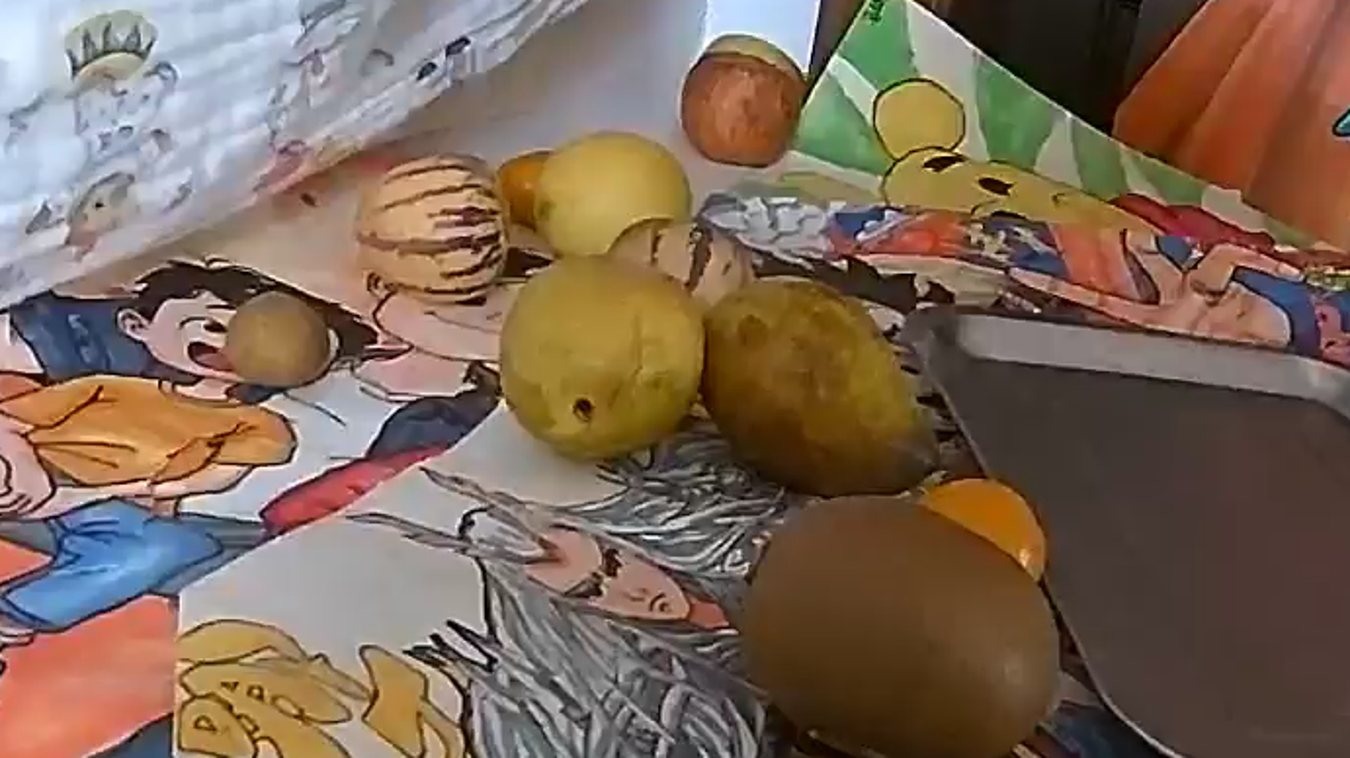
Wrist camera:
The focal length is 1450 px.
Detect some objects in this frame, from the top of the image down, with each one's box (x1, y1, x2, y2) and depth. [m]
small brown round fruit: [680, 37, 807, 168]; 0.729 m
striped round fruit: [356, 156, 508, 299]; 0.464 m
small brown round fruit: [610, 219, 752, 311]; 0.451 m
small brown round fruit: [223, 289, 336, 389]; 0.398 m
small orange fruit: [916, 477, 1047, 580]; 0.339 m

